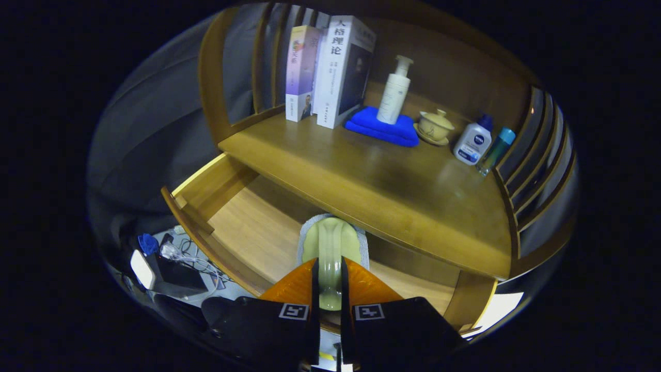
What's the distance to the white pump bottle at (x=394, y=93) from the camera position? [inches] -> 9.9 inches
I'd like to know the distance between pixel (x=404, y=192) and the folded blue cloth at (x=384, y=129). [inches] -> 5.7 inches
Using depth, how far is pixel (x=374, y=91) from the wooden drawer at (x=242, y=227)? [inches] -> 17.5 inches
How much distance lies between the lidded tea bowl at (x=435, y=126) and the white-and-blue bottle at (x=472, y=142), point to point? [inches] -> 3.5 inches
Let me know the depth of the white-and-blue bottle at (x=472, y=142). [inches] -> 9.3 inches
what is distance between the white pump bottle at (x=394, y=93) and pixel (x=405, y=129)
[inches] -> 3.5 inches
